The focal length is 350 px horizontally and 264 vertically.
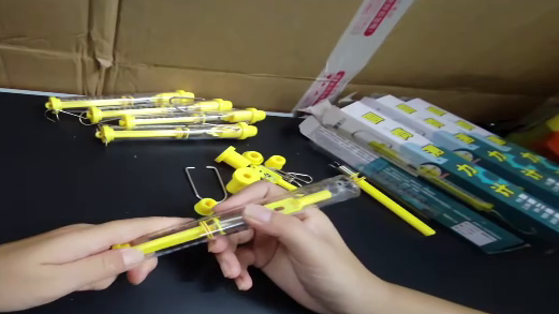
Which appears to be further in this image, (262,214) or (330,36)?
(330,36)

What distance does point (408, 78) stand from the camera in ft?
1.639

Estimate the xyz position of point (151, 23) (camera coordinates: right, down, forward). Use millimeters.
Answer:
(-117, -172, 336)

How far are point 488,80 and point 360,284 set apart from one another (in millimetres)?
407

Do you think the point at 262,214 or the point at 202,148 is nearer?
the point at 262,214

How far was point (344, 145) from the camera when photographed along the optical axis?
0.438 metres

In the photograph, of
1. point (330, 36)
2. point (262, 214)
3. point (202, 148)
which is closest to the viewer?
point (262, 214)

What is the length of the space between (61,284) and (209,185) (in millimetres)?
193

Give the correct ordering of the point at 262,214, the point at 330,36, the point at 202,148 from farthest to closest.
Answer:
the point at 330,36, the point at 202,148, the point at 262,214

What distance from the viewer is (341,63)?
450 mm

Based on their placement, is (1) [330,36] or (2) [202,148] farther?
(1) [330,36]

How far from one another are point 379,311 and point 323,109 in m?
0.269

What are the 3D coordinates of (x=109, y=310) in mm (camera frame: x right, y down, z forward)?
(-113, 147, 220)

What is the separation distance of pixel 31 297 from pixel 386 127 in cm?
36.2

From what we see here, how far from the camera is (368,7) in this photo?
400 millimetres

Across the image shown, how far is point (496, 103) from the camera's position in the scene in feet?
1.927

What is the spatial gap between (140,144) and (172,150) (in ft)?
0.113

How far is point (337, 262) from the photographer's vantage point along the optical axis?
23.0cm

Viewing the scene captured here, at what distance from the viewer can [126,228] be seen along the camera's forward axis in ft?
0.645

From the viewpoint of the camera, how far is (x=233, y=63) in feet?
1.333

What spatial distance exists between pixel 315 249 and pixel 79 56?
0.320 metres

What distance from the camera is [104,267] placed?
167 mm

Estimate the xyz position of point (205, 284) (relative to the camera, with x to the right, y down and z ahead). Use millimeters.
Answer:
(-49, 124, 250)
